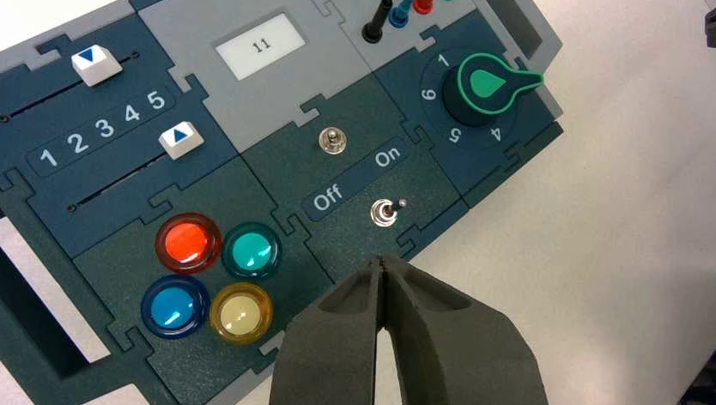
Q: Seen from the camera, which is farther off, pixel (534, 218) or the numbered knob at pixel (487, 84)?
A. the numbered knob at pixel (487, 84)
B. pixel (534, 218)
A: B. pixel (534, 218)
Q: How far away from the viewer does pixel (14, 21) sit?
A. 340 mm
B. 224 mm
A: B. 224 mm
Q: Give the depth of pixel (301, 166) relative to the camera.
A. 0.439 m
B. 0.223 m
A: B. 0.223 m
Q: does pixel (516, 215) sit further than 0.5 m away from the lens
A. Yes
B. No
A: B. No
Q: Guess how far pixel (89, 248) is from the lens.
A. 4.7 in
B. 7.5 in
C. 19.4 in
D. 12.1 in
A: B. 7.5 in
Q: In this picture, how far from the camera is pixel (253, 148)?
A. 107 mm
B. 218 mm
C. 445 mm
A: B. 218 mm
